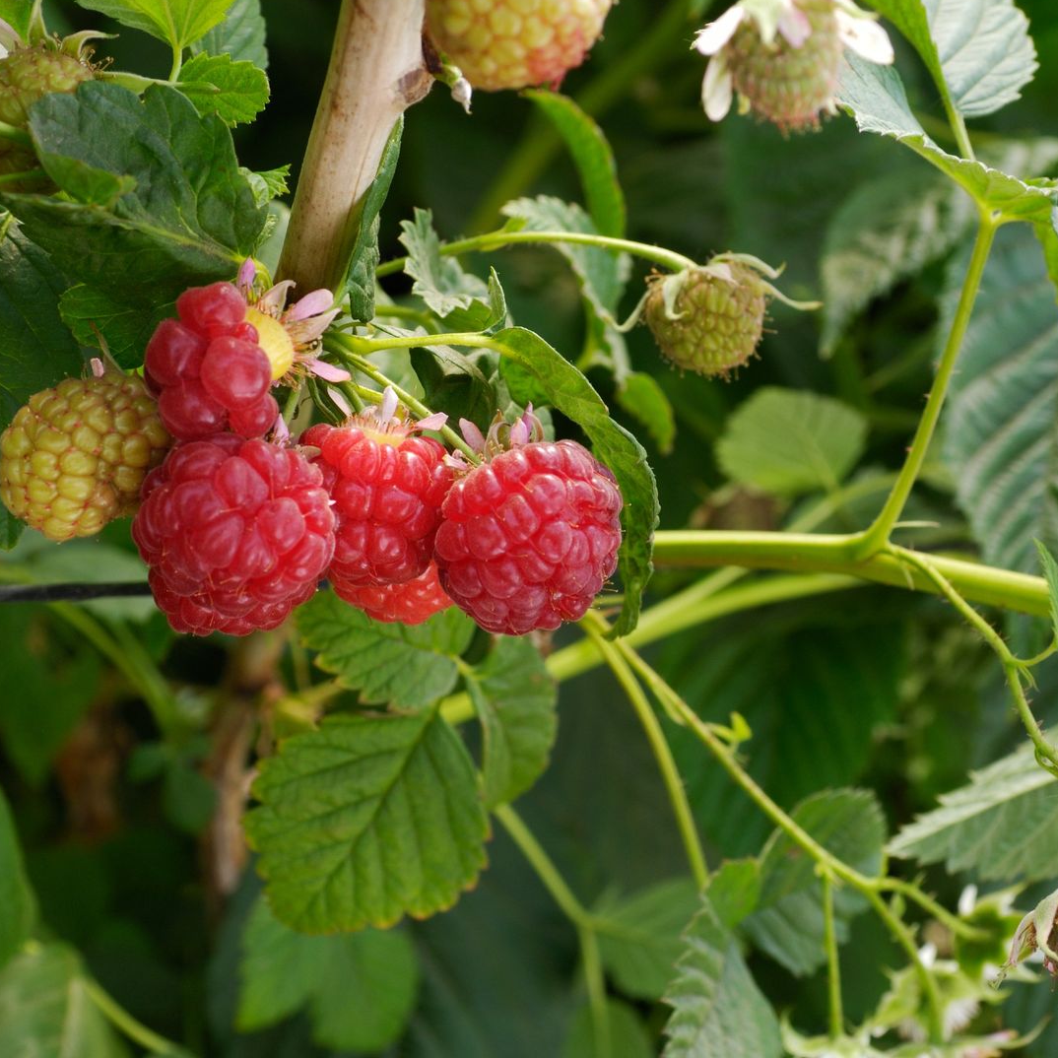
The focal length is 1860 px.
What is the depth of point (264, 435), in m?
0.190
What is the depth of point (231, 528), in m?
0.180
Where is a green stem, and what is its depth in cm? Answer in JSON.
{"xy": [935, 396], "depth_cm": 23.3}
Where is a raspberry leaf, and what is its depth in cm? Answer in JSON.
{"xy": [604, 448], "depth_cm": 19.7}
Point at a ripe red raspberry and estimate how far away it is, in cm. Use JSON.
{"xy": [530, 537], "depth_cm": 18.8}
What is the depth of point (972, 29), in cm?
24.6
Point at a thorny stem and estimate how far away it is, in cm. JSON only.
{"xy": [553, 238], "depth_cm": 22.3}
